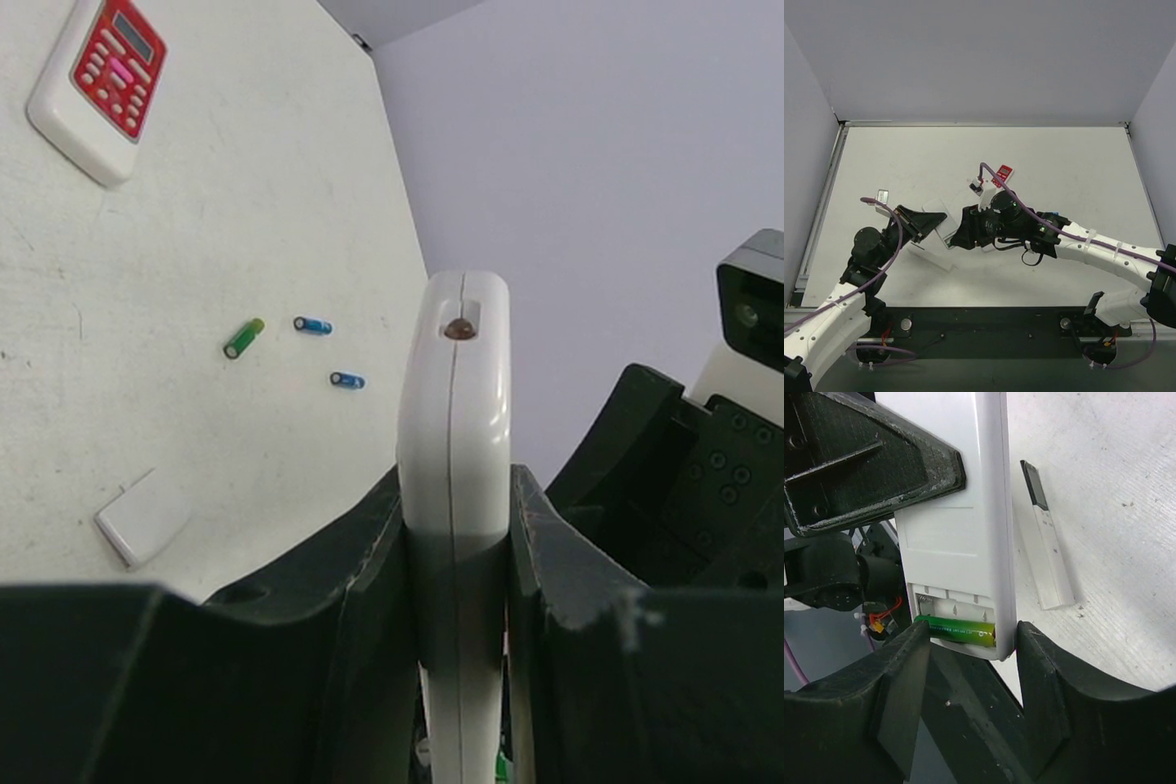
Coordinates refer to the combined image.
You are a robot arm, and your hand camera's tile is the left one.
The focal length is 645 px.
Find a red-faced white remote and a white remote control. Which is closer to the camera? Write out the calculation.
Red-faced white remote: at (107, 66), depth ≈ 35.0 cm
White remote control: at (454, 427), depth ≈ 9.1 cm
Compare the depths: 9.1 < 35.0
Answer: white remote control
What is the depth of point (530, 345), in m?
0.858
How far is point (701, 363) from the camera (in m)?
0.800
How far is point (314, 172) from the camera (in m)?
0.607
